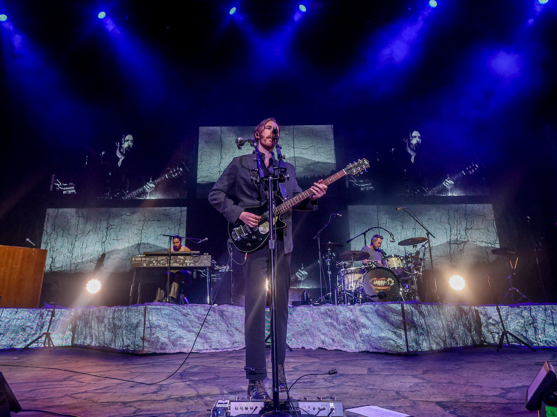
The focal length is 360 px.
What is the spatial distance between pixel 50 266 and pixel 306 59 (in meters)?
8.53

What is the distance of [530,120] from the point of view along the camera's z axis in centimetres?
873

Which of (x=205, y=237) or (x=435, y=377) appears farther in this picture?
(x=205, y=237)

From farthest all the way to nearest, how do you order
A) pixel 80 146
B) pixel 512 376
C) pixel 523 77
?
pixel 80 146
pixel 523 77
pixel 512 376

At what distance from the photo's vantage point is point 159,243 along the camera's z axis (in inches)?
378

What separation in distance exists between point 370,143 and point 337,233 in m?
2.91

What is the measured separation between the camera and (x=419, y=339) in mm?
4386

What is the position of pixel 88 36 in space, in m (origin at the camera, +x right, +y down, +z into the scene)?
(-4.46, -4.05, 8.39)

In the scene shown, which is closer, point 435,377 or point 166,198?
point 435,377

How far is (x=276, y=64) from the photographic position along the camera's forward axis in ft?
31.4

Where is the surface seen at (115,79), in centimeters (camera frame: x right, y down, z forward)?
(-429, -341, 944)

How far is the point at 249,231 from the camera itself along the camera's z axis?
2481 mm

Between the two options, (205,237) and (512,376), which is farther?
(205,237)

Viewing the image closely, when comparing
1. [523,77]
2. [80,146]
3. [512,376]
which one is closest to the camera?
[512,376]

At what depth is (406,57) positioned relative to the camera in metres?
9.24

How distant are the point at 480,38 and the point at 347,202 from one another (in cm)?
500

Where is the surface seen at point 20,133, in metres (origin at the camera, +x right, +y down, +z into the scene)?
(-6.59, -1.91, 9.16)

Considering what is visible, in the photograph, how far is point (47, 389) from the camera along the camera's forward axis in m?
2.59

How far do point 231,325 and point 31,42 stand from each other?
8.15 meters

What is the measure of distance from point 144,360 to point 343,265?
4.82m

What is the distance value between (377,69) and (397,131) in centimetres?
188

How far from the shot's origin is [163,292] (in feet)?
27.3

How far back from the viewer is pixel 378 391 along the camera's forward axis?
8.05ft
